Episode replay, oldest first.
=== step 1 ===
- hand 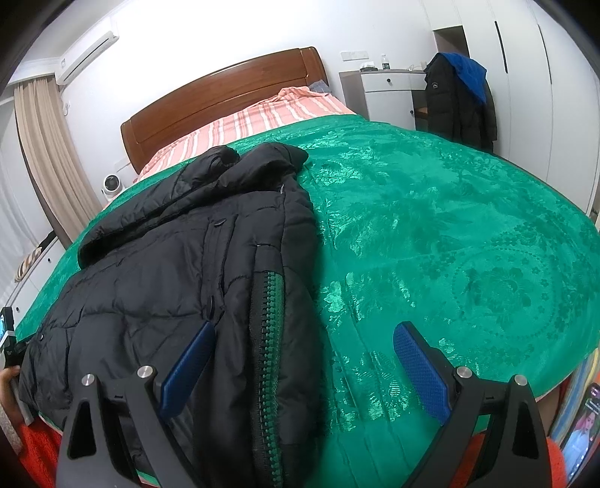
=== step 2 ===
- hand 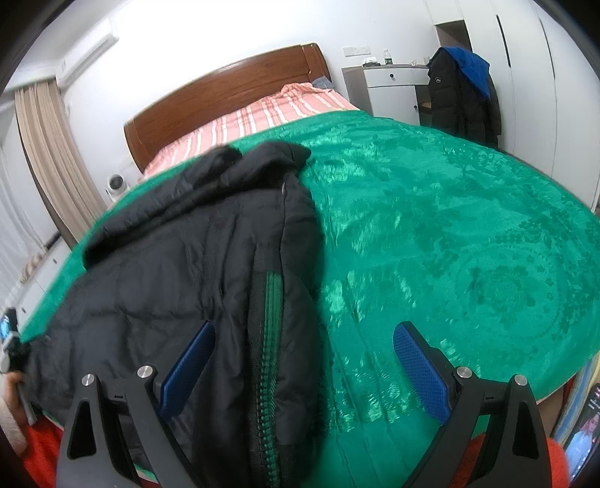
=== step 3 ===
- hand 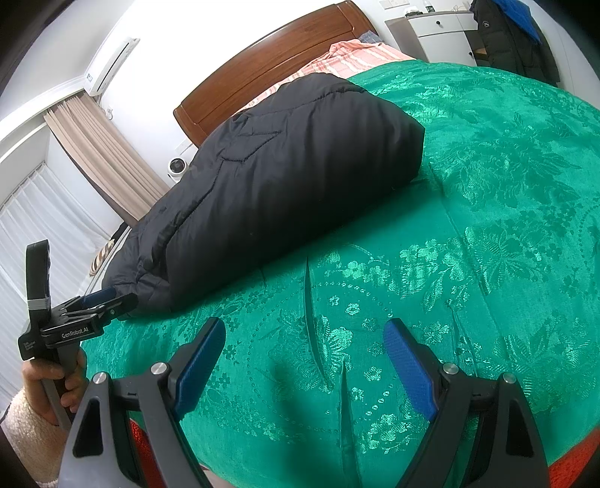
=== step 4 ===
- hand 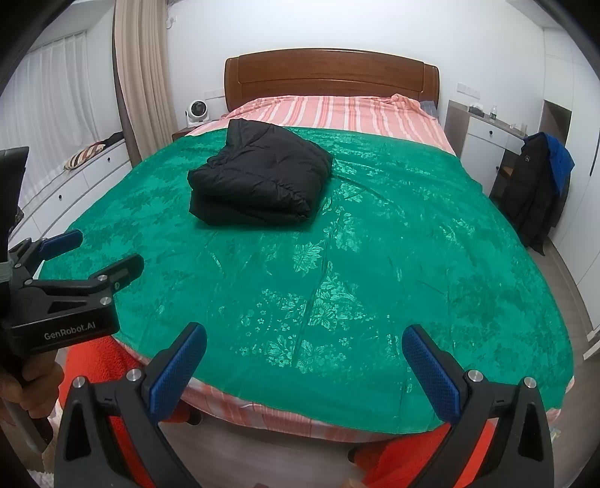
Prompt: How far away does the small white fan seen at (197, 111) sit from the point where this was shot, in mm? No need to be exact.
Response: 1720

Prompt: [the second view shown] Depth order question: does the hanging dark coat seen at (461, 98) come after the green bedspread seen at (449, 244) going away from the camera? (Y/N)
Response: Y

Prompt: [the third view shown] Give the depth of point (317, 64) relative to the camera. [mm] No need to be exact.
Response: 1177

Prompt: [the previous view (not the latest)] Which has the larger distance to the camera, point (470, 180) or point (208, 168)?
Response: point (208, 168)

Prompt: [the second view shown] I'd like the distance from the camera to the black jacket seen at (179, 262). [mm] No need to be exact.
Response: 181

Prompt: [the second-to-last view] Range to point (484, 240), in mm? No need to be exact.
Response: 105

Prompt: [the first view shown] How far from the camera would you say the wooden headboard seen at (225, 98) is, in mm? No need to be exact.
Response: 1426

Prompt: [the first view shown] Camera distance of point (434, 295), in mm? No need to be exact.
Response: 147

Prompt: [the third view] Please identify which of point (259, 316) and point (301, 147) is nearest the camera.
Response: point (301, 147)

